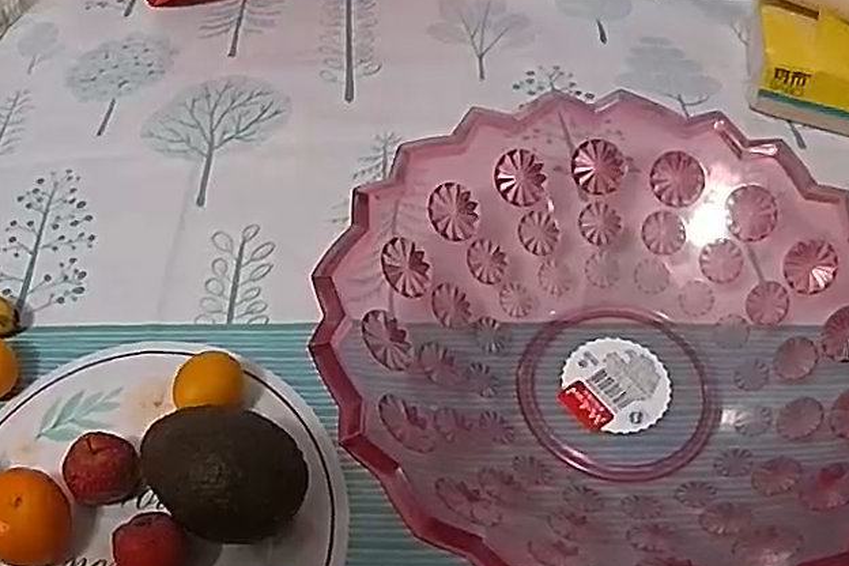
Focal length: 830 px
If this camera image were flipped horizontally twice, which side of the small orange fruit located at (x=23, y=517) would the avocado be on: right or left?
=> right
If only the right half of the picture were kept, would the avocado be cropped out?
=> yes
